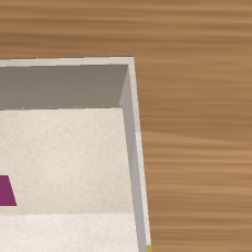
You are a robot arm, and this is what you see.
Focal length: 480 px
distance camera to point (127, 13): 12.0cm.
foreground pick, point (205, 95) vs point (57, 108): Point (57, 108).
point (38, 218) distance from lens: 12.4cm.
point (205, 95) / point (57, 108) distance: 4.4cm.
